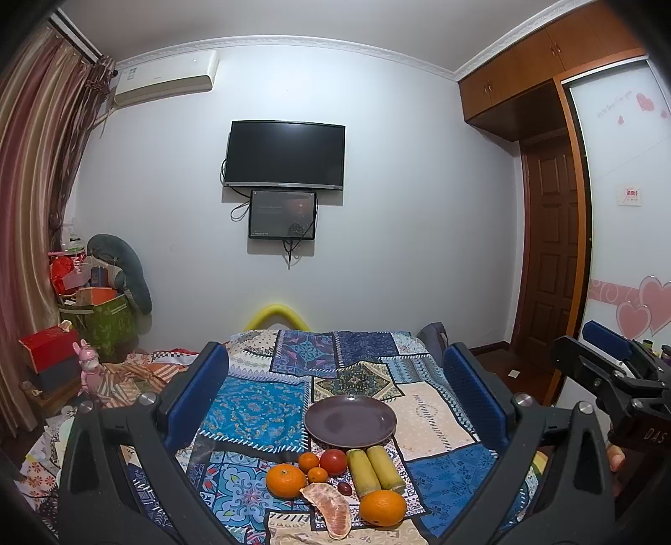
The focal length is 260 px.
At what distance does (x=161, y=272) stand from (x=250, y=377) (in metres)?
1.208

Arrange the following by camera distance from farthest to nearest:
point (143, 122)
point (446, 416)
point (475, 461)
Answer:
point (143, 122)
point (446, 416)
point (475, 461)

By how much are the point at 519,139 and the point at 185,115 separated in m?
2.798

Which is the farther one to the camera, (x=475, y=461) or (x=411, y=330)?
(x=411, y=330)

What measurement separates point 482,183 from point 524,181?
0.528 m

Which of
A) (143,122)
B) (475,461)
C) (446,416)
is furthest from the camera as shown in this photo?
(143,122)

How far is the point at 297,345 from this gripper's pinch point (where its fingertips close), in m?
0.754

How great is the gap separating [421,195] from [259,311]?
135.1cm

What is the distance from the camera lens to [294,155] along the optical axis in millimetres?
1435

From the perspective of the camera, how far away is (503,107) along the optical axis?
4.331ft

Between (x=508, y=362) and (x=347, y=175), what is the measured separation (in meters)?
2.040

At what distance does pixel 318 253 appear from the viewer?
1.608 metres

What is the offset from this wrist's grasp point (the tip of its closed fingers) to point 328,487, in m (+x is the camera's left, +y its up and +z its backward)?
(0.011, -0.288, -0.152)

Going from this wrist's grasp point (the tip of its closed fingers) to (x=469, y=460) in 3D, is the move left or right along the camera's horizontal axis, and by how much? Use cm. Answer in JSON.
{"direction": "right", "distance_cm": 25.3}

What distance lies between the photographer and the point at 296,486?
11.10 inches

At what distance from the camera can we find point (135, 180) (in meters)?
1.281

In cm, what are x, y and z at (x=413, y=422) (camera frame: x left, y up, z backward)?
(-17.1, -34.0, -48.5)

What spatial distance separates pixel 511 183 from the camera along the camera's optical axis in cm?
189.9

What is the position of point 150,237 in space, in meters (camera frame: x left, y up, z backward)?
(1.215, 0.213, -1.356)

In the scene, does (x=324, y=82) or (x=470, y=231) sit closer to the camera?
(x=324, y=82)

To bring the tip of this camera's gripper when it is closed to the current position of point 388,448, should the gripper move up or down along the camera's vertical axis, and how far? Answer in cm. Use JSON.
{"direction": "down", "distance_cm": 30.9}

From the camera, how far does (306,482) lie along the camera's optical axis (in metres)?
0.313

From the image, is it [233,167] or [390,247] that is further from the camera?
[390,247]

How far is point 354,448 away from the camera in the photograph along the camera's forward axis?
399mm

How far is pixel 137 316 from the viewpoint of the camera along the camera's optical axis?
137.4cm

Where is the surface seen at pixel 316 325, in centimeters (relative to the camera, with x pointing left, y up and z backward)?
(13.4, -36.3, -166.2)

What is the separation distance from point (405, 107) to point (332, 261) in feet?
4.210
